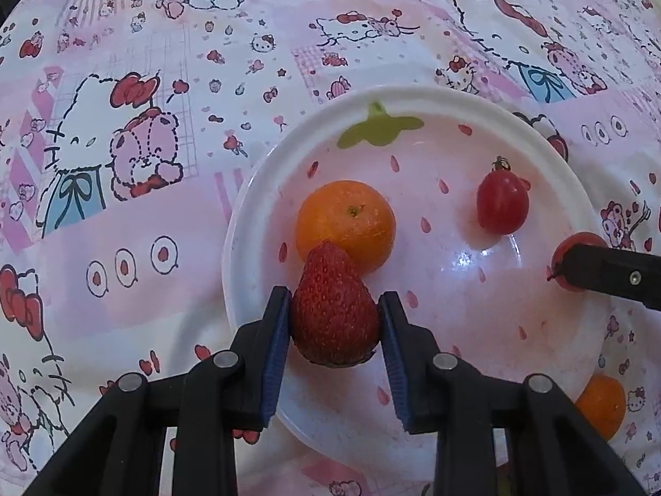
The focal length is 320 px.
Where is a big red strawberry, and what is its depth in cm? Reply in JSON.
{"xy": [336, 329], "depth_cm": 10.2}
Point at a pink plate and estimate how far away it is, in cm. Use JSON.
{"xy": [490, 308], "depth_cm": 15.0}
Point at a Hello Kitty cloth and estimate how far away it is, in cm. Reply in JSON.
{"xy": [116, 116], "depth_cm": 16.8}
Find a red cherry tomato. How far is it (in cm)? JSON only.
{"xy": [502, 194], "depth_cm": 15.0}
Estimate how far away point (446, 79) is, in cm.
18.4
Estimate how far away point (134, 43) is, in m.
0.198
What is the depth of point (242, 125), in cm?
16.8
